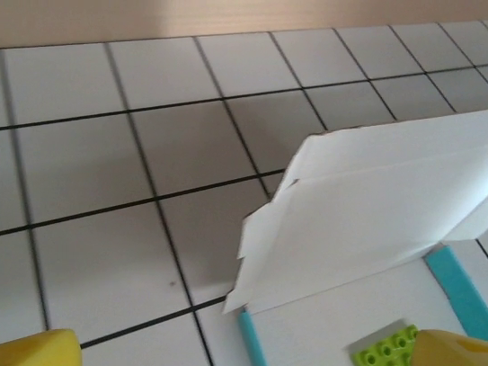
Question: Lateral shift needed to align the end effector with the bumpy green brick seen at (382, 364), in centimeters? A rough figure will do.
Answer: Right: 11 cm

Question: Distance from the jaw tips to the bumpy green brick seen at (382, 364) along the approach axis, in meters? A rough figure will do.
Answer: 0.13 m

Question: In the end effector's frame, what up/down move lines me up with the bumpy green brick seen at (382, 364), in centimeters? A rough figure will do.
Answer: Down: 15 cm

